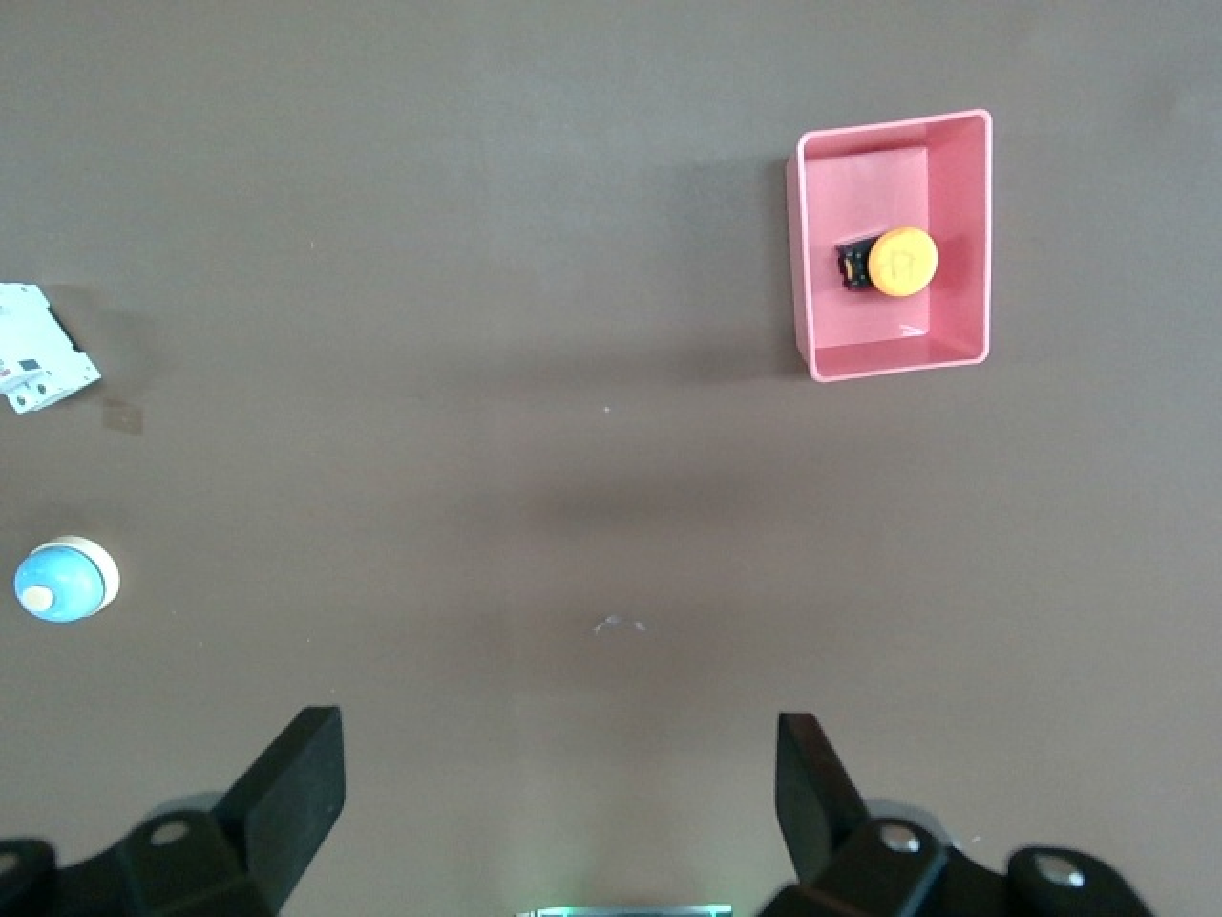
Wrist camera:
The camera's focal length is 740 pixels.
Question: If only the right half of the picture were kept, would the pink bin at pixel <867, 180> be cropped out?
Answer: no

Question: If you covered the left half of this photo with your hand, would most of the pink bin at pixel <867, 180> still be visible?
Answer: yes

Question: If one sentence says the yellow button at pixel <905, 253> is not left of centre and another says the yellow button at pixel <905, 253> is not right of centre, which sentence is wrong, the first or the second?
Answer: the second

